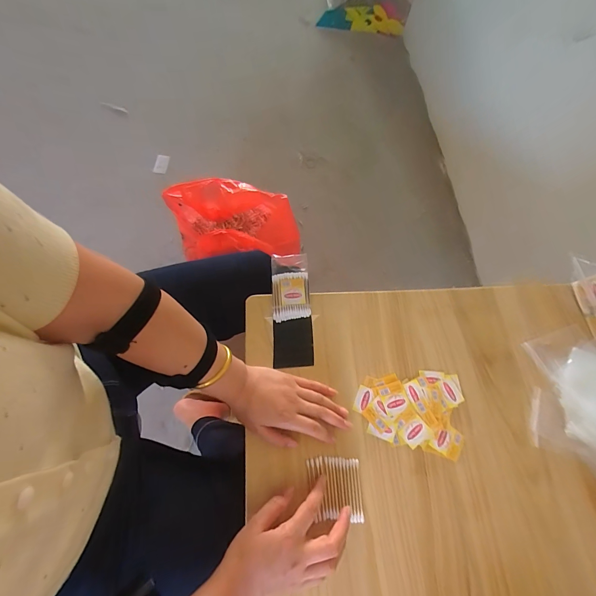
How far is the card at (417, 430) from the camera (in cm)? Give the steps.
Opposite edges: (400, 420), (418, 447)
Real span ≈ 4.6 cm
Apparent span = √((418 − 400)² + (447 − 420)²) = 32 px
Focal length ≈ 320 px
Depth = focal length × real span / apparent span = 320 × 4.6 / 32 = 46.0 cm
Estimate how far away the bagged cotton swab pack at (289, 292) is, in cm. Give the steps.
Opposite edges: (289, 255), (292, 319)
Real span ≈ 10.8 cm
Apparent span = √((292 − 289)² + (319 − 255)²) = 64 px
Depth = focal length × real span / apparent span = 320 × 10.8 / 64 = 54.0 cm
